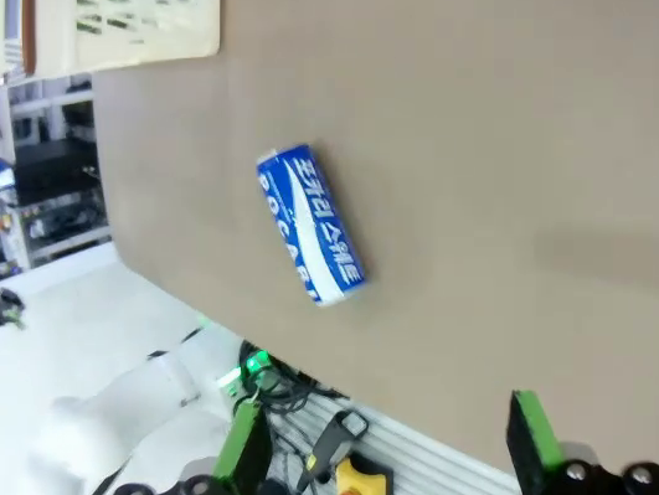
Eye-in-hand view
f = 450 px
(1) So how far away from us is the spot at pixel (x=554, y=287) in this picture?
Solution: ~260 mm
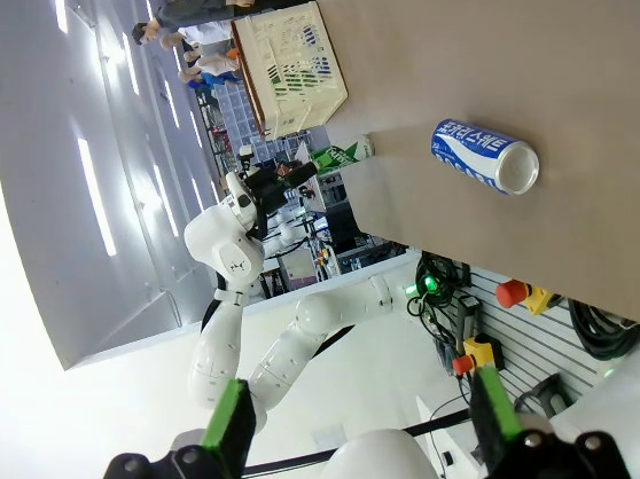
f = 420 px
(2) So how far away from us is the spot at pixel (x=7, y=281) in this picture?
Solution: ~1674 mm
